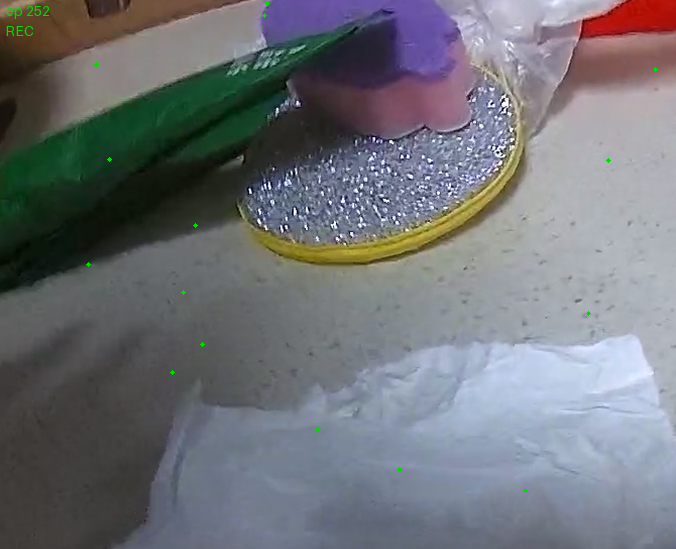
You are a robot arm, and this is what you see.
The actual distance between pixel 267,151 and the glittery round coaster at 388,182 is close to 6 cm.
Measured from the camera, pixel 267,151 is 30 cm away.
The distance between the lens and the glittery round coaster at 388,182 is 27 cm.
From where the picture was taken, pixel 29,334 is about 29 cm away.
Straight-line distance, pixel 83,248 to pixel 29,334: 5 cm.
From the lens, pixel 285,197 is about 28 cm away.
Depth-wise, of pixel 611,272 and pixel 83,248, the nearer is pixel 611,272.
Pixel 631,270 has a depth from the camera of 24 cm.
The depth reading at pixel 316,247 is 27 cm.
